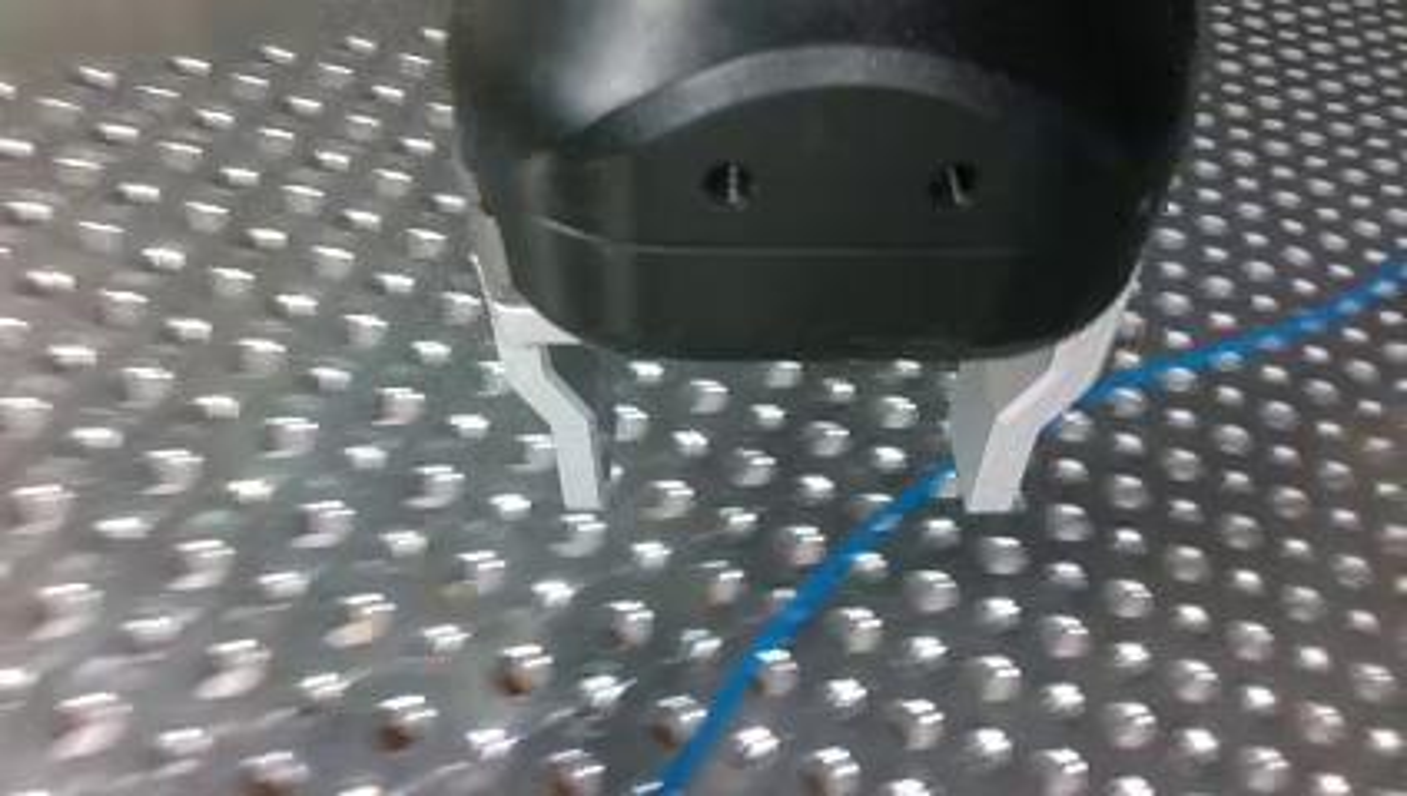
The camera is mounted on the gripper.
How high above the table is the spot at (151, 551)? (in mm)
0 millimetres
